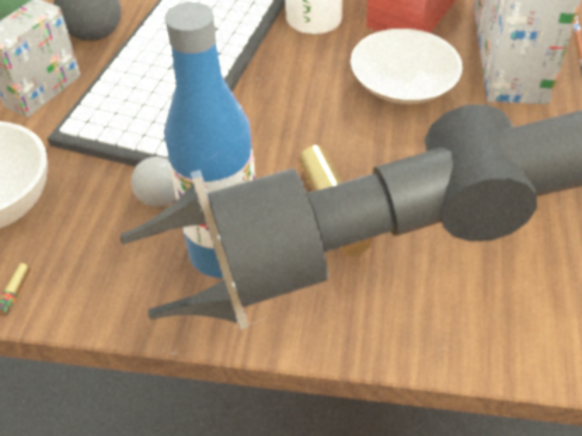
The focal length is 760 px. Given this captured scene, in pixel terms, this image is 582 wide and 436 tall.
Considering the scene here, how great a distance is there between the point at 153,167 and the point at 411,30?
0.321 meters

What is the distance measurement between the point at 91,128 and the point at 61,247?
0.417ft

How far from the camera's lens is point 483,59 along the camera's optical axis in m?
0.790

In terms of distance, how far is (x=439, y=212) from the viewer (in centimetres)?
49.8

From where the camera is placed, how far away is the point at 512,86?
73.8 centimetres

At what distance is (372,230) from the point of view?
0.499m

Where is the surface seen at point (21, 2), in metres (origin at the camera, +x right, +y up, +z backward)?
(-0.252, 0.204, -0.744)

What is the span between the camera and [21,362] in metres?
1.555

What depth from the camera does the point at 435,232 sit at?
0.649 m

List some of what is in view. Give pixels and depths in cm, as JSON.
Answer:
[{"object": "ball", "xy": [89, 7], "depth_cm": 78.2}]

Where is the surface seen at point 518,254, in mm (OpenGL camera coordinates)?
(194, -31, -630)

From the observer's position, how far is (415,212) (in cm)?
49.3

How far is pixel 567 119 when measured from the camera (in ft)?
1.573

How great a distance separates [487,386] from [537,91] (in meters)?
0.332
